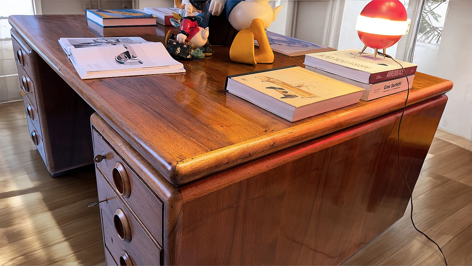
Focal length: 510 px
How far is the book with black cover located at (292, 91) from where the picture was taken? No need to be exact. Answer: 1.3 meters
Of the blue hardcover book located at (121, 18) and the book with red spine located at (359, 65), which has the smaller depth? Answer: The book with red spine
How far away from the viewer does the open magazine located at (124, 61) sit? No need to be exact. Answer: 1.5 meters
Guess how far the spot at (31, 167) is from the lens. No need to be exact. Answer: 2.3 meters
Please determine how far apart the spot at (31, 167) and the open magazine located at (124, 61) are. No need to be exact. Answer: 1.1 meters
hey which is further back, the spot at (129, 129) or the spot at (84, 122) Answer: The spot at (84, 122)
how far away is the spot at (50, 121) from the camera in this shot
No need to be exact. Answer: 2.1 meters
Any idea how far the book with red spine located at (359, 65) is from the book with black cover located at (292, 91)? No need to be exact. Answer: 0.3 meters
